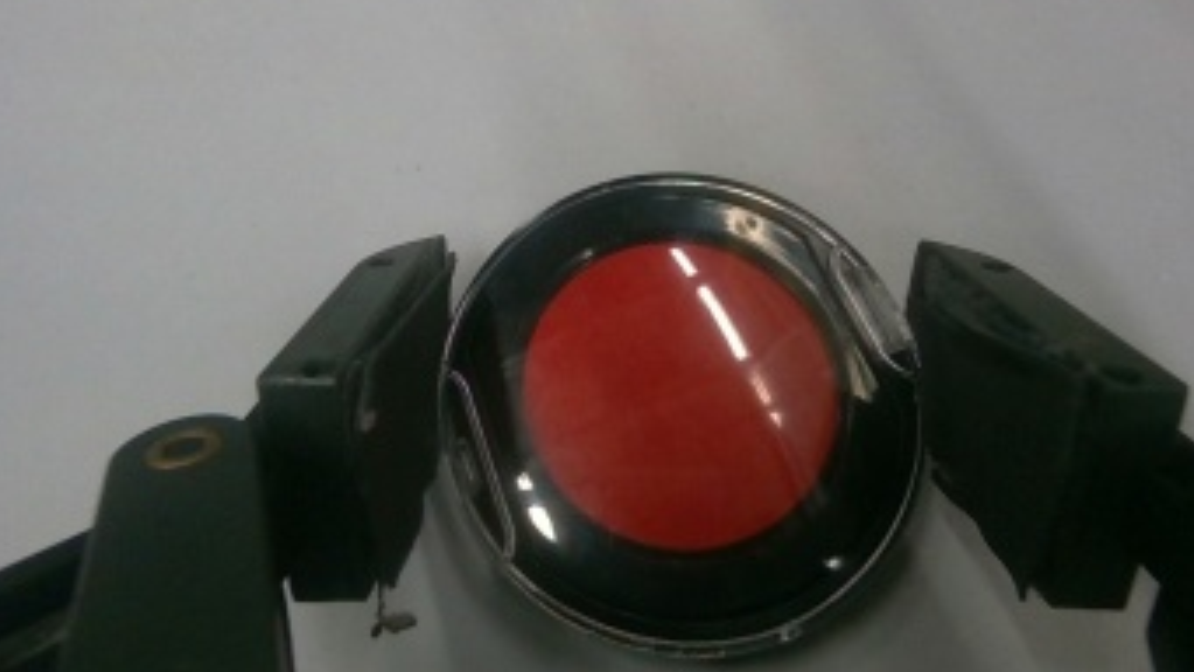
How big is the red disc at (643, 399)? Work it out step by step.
Physical span ≈ 3.3 cm
Opposite edges: (526, 399), (835, 399)
Span in the image = 835 − 526 = 309 px
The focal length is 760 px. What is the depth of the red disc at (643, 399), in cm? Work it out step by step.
Depth = focal length × physical span / span in the image = 760 × 3.3 / 309 = 8.1 cm
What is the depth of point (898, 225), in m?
0.116
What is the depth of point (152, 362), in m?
0.106
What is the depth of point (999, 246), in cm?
11.4
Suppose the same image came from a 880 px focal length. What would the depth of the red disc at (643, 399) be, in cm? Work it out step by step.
Depth = focal length × physical span / span in the image = 880 × 3.3 / 309 = 9.4 cm
